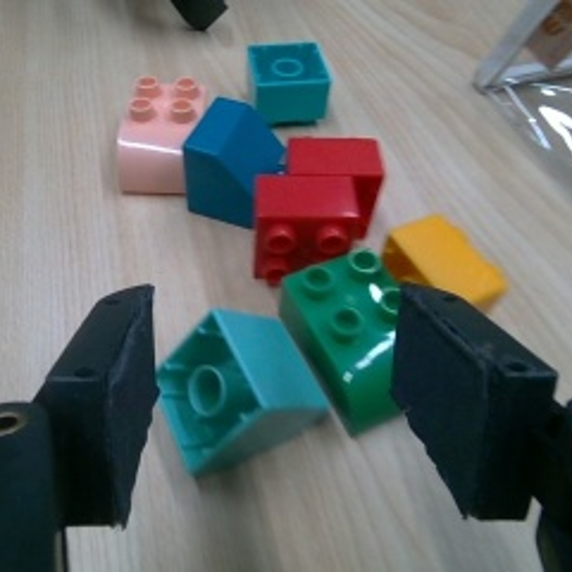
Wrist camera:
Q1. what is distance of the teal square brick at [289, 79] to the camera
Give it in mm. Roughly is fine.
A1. about 219 mm

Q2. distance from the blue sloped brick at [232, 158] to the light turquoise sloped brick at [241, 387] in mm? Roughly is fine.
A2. about 84 mm

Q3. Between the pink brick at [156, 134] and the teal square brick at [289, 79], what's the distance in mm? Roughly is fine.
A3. about 64 mm

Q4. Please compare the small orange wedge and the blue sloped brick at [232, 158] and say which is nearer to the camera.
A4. the small orange wedge

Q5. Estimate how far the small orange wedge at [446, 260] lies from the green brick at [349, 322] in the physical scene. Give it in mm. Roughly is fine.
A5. about 33 mm

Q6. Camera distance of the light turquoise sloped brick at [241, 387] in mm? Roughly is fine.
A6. about 132 mm

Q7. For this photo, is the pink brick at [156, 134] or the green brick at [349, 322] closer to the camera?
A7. the green brick

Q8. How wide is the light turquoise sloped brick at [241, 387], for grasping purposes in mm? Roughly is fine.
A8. about 41 mm

